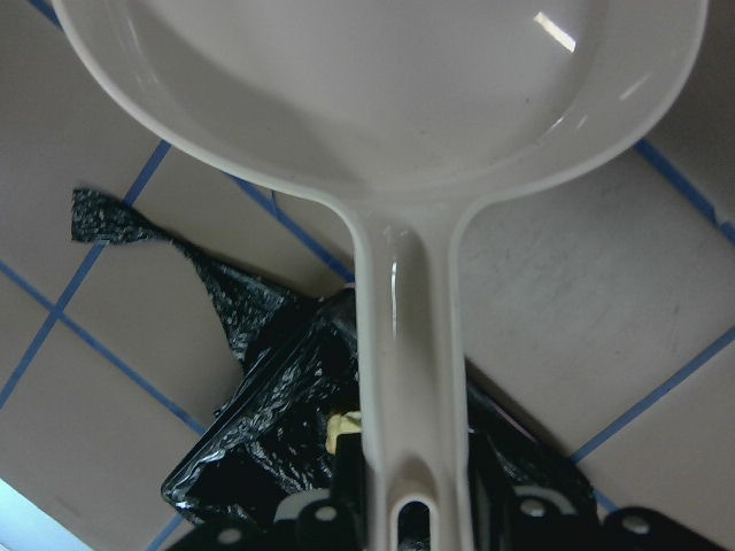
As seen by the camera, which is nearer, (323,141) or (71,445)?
(323,141)

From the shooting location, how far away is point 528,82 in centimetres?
22.3

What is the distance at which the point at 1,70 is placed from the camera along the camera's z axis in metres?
0.486

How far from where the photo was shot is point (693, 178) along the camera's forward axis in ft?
1.347

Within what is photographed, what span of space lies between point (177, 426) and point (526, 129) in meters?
0.488

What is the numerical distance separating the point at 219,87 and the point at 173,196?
0.307 metres

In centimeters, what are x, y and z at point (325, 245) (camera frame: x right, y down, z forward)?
(-4.0, -2.9, 47.7)

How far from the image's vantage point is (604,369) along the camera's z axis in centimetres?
46.1

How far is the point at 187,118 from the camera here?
197mm

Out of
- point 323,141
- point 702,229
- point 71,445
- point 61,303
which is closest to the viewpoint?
point 323,141

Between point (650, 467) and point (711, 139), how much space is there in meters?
0.286

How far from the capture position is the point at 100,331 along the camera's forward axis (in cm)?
54.9

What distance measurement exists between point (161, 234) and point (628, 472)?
0.481 m

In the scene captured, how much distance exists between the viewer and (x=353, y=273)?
0.478 m

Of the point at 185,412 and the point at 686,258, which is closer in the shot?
the point at 686,258

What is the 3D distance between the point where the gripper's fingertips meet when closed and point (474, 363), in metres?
0.325

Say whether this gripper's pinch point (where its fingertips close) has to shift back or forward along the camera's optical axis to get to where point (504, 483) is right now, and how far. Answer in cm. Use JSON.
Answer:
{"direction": "back", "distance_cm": 3.4}

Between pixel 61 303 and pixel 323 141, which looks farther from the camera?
pixel 61 303

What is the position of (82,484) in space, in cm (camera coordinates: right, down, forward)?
(-33.2, 23.9, 61.1)

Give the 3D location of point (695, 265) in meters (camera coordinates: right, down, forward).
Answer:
(0.262, -0.010, 0.429)

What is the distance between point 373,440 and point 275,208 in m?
0.358

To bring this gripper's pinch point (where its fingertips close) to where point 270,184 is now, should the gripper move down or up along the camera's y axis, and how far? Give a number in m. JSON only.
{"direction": "up", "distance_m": 0.088}

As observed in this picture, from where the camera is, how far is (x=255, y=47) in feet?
0.711

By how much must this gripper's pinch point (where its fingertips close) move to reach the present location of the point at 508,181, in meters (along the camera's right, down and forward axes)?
(0.035, -0.090, 0.023)

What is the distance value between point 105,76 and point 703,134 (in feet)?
1.349

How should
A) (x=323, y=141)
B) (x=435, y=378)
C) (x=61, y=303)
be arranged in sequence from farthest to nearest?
1. (x=61, y=303)
2. (x=323, y=141)
3. (x=435, y=378)

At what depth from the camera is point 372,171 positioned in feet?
0.723
